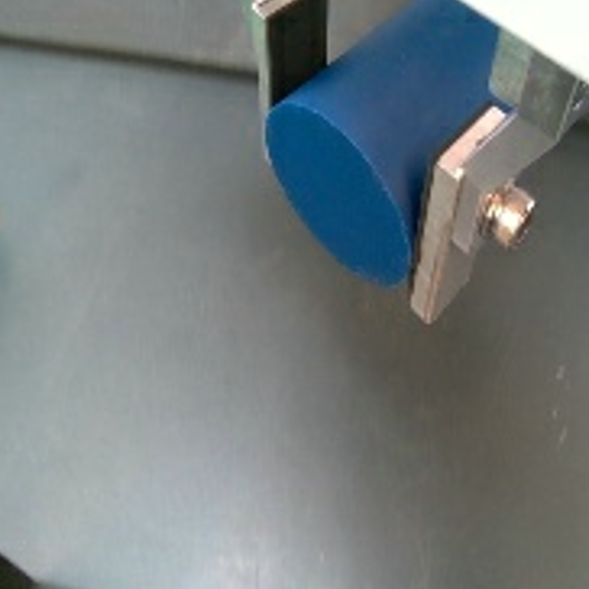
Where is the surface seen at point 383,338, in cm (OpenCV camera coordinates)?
(3.5, 1.3, 19.9)

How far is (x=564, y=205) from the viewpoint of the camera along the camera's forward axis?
0.742 ft

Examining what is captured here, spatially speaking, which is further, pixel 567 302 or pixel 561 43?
pixel 567 302

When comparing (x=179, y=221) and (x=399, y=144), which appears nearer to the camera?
(x=399, y=144)

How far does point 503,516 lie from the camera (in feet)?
0.532

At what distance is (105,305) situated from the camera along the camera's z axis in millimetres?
218

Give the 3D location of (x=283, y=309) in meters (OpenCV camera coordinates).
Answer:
(-0.004, 0.005, 0.210)

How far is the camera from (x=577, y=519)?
159mm

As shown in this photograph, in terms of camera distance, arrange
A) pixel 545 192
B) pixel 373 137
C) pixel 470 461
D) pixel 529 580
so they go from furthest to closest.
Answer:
pixel 545 192 → pixel 470 461 → pixel 529 580 → pixel 373 137

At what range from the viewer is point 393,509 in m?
0.167

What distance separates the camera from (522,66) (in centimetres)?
9.8

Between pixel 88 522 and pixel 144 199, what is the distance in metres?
0.119

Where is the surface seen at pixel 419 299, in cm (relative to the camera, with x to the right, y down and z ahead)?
(3.3, 0.1, 13.1)

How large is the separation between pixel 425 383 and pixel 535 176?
0.348 feet

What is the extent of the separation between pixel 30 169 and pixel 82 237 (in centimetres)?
5.3

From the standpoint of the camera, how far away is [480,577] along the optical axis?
0.154 metres

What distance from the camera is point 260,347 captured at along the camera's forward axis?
20.2 cm

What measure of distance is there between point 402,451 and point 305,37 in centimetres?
10.7

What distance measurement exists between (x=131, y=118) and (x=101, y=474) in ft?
0.508

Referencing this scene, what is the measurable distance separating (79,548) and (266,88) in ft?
0.415

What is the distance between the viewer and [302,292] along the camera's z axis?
0.213m

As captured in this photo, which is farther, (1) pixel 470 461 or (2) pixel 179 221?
(2) pixel 179 221

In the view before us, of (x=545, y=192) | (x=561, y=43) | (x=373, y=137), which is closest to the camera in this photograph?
(x=561, y=43)
